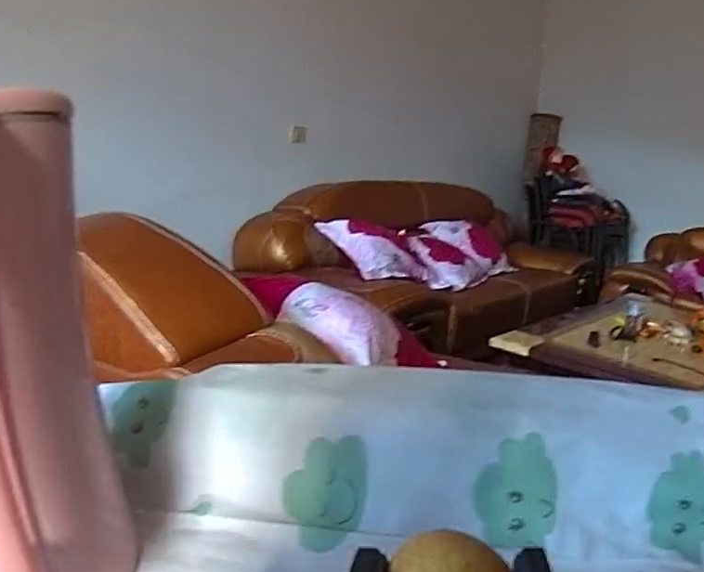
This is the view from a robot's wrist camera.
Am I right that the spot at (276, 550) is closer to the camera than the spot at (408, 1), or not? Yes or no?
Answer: yes
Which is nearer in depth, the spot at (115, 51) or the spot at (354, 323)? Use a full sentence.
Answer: Checking the spot at (115, 51) against the spot at (354, 323), the one with less depth is the spot at (354, 323).
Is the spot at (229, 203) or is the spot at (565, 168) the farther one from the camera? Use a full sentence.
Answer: For the spot at (229, 203) versus the spot at (565, 168), the deeper object is the spot at (565, 168).
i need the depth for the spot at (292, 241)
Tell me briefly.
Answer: The scene depth at the spot at (292, 241) is 8.1 feet.
